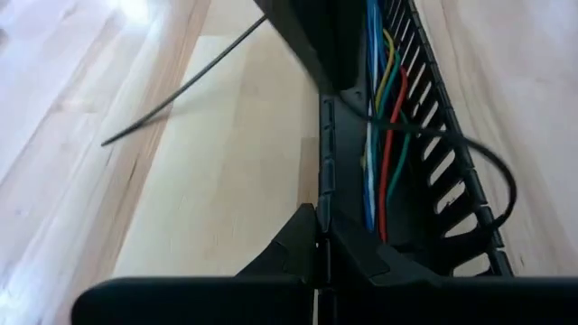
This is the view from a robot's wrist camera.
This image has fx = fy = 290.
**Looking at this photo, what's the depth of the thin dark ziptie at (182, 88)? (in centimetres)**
22.1 cm.

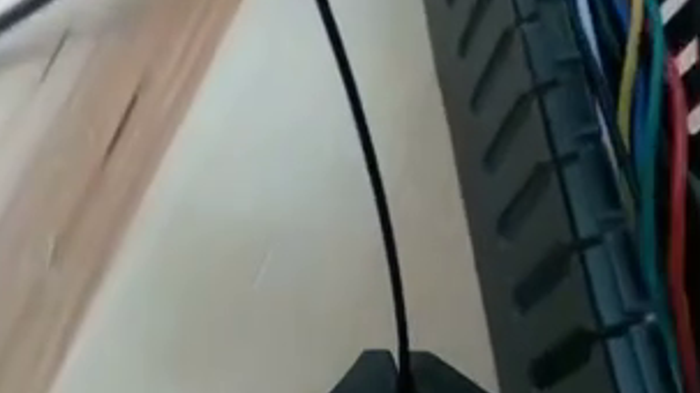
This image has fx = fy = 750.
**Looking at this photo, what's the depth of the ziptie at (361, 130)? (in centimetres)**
16.6 cm.

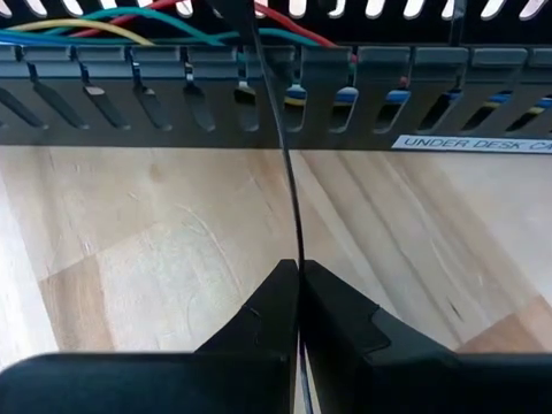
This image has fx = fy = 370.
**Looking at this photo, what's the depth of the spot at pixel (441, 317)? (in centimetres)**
12.2 cm.

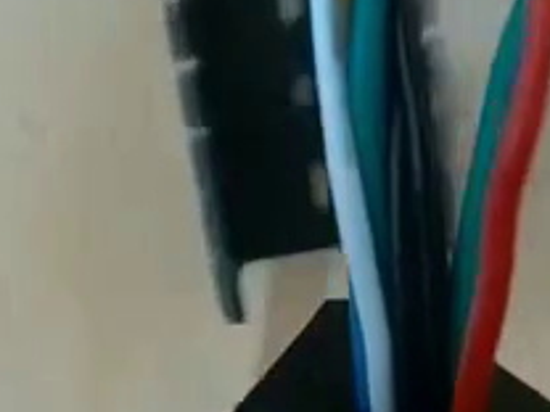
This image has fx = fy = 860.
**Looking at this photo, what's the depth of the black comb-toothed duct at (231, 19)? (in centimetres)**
21.7 cm.

